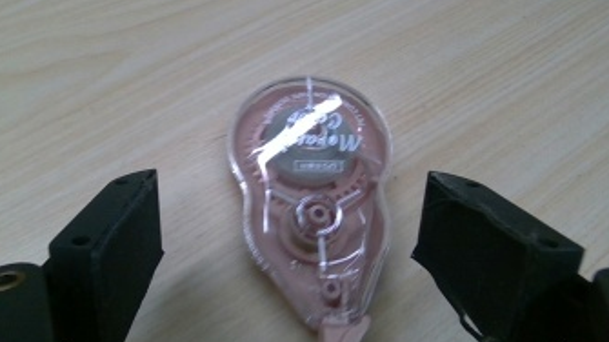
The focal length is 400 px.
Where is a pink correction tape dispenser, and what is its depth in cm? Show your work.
Position in the image: (308, 144)
Edges: (244, 228), (388, 228)
Size in the image = 388 - 244 = 144 px
Real size ≈ 4.2 cm
Depth = focal length · real size / size in the image = 400 · 4.2 / 144 = 11.7 cm
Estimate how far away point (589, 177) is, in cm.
13.2
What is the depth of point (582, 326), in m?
0.063
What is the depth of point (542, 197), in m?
0.128
